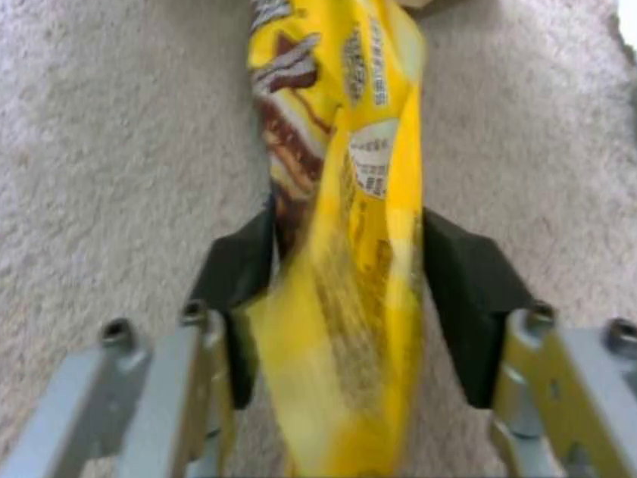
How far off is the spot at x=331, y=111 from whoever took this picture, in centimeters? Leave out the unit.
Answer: 12.2
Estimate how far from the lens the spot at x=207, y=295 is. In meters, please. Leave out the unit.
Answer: 0.087
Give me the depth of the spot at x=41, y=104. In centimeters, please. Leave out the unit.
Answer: 16.4
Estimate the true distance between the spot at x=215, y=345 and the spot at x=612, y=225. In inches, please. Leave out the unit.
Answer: 7.1
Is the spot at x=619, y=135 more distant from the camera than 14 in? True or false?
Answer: False.
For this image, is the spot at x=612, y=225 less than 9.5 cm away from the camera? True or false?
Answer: False.
